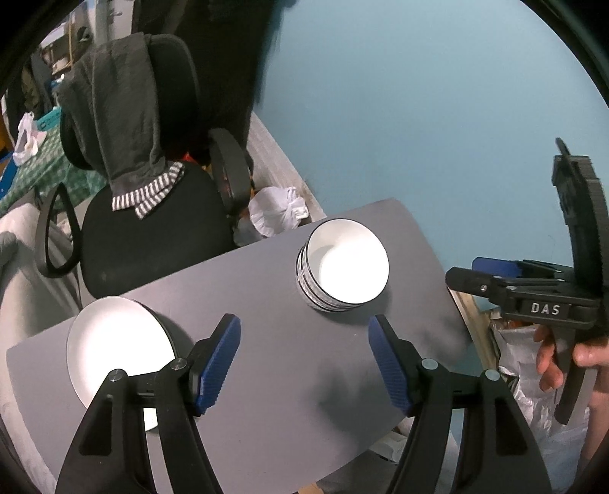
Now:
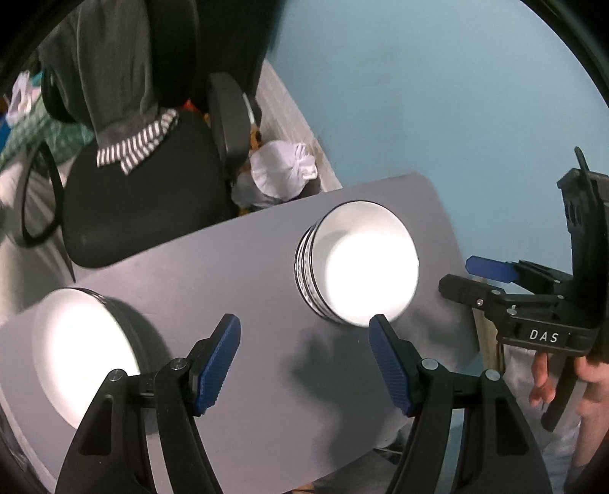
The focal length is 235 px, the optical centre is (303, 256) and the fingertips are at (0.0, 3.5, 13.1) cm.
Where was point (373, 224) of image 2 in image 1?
[351, 236]
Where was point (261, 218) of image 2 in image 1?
[262, 245]
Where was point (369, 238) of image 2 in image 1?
[349, 248]
